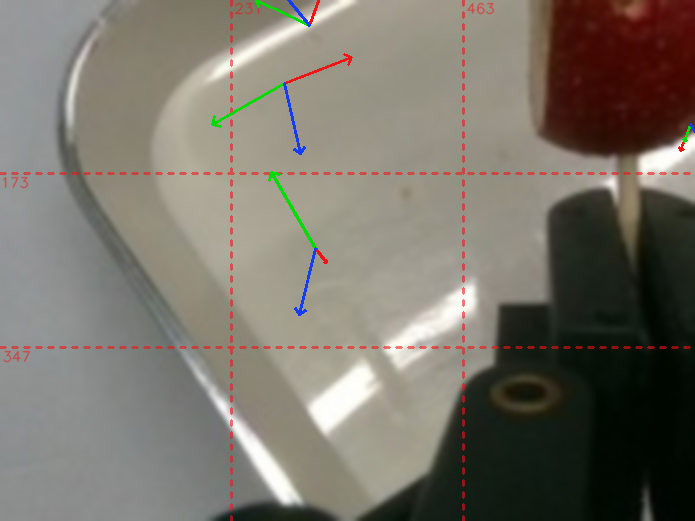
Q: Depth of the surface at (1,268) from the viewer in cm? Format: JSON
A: {"answer_cm": 14.9}
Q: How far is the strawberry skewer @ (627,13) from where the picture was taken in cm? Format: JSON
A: {"answer_cm": 7.7}
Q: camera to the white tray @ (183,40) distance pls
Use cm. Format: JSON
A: {"answer_cm": 15.0}
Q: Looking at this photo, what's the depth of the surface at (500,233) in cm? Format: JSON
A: {"answer_cm": 14.2}
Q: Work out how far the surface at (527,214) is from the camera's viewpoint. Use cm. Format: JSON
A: {"answer_cm": 14.2}
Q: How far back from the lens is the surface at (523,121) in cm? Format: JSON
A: {"answer_cm": 14.8}
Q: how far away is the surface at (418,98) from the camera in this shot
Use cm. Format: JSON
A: {"answer_cm": 15.1}
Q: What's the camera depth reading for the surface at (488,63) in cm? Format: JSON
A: {"answer_cm": 15.2}
